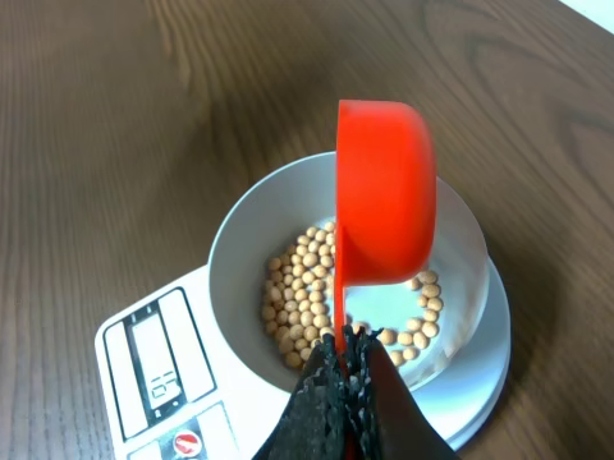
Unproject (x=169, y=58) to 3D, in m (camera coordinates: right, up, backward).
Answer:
(-0.135, 0.170, -0.418)

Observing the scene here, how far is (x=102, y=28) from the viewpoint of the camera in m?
0.464

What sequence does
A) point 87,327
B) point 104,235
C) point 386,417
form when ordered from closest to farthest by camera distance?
1. point 386,417
2. point 87,327
3. point 104,235

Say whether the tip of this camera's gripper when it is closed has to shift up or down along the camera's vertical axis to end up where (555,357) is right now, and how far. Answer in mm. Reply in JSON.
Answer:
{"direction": "down", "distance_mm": 36}

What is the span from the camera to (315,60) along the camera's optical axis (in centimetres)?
38.2

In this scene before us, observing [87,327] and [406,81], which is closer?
[87,327]

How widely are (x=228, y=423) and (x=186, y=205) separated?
0.540 feet

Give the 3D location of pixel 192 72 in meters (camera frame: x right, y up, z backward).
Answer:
(-0.108, 0.150, -0.400)

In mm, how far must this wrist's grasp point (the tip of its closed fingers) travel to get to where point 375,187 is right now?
49

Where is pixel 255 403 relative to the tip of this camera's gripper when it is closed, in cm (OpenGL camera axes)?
(-3.2, -5.3, -11.7)

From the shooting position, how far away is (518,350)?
22.4cm

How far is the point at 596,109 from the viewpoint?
30.3 centimetres

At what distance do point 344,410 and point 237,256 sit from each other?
139 mm

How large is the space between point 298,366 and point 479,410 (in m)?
0.084

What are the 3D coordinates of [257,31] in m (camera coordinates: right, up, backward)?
(-0.049, 0.200, -0.419)

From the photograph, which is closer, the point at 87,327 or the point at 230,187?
the point at 87,327

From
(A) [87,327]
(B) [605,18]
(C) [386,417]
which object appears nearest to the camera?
(C) [386,417]

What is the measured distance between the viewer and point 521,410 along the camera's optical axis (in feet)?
0.685

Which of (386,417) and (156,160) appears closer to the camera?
(386,417)

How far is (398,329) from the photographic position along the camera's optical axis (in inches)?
7.84

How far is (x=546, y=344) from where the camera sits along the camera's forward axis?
0.223 m

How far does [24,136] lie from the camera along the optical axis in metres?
0.388

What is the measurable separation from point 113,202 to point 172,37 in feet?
0.676

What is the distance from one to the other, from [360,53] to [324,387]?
362 millimetres

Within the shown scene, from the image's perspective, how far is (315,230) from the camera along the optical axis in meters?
0.231

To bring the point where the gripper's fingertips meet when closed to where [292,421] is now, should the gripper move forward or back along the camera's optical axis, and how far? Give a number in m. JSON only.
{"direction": "back", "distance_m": 0.027}

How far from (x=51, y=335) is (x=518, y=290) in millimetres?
296
